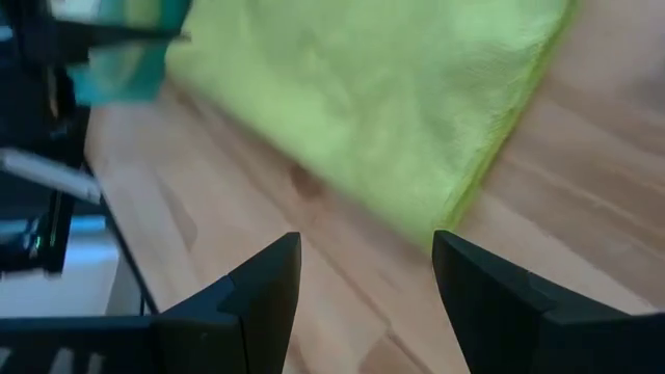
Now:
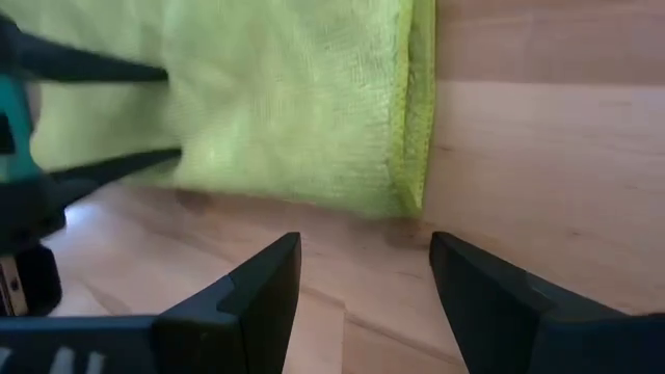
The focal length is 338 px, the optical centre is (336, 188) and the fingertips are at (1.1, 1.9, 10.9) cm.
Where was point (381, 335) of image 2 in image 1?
[409, 358]
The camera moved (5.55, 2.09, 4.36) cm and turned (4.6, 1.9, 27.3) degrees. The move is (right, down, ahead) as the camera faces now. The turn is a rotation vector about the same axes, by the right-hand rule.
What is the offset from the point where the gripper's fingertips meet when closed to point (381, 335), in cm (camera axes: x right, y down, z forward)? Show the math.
Match in image 1: (409, 358)
Lens distortion: small
Corrected for the turn = (409, 358) rotated by (-4.6, -1.9, -27.3) degrees = (478, 338)
Parallax in x = 478 - 381 = 97 px
Pixels from centre = 478 - 336 = 142 px
Depth = (focal length * move right - pixels from centre * move ahead) / parallax = (338 * 5.55 - 142 * 4.36) / 97 = (1875.9 - 619.12) / 97 = 1256.78 / 97 = 13.0 cm
Right of the camera = (x - centre x) * depth / focal length = (381 - 336) * 13.0 / 338 = 1.7 cm
Down from the camera = (y - centre y) * depth / focal length = (335 - 188) * 13.0 / 338 = 5.7 cm
From the fingertips = (right, down, depth) - fingertips = (1.7, 5.7, 13.0) - (1.1, 1.9, 10.9) = (0.6, 3.8, 2.1) cm
Is that point where the fingertips would close? no
